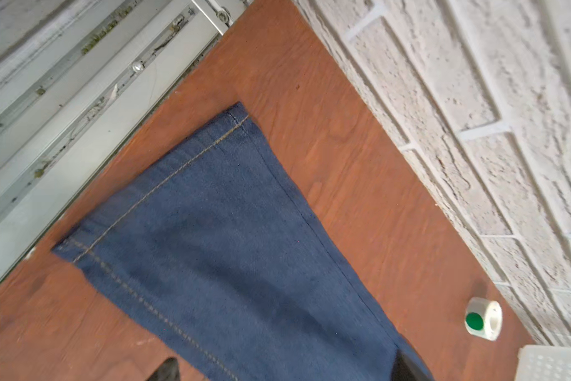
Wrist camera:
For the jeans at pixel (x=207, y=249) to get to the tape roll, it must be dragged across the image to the right.
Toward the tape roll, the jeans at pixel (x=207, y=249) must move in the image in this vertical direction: down.
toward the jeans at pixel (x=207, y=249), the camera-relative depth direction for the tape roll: closer
